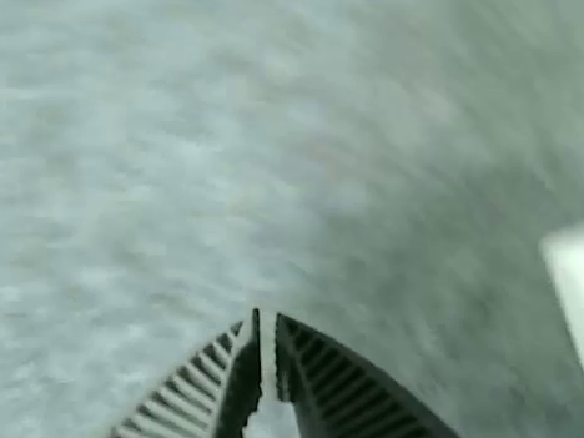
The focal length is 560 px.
Prompt: Where along the depth axis is the spot at (169, 33), counting from the camera? Use a full sentence.
Response: In camera coordinates, the spot at (169, 33) has a depth of 17.9 cm.

Prompt: What's the distance from my viewpoint to the spot at (209, 365)? Use a full sentence.
Response: The range from the camera to the spot at (209, 365) is 10.6 cm.

Prompt: Camera distance of the spot at (205, 182)? Use a full sentence.
Response: The spot at (205, 182) lies at roughly 16.9 cm from the camera.

Prompt: i need the depth for the spot at (66, 417)
Use a full sentence.
Response: The depth of the spot at (66, 417) is 16.5 cm.

Prompt: What's the depth to the spot at (376, 197)? Use a full sentence.
Response: The spot at (376, 197) lies at roughly 15.9 cm from the camera.

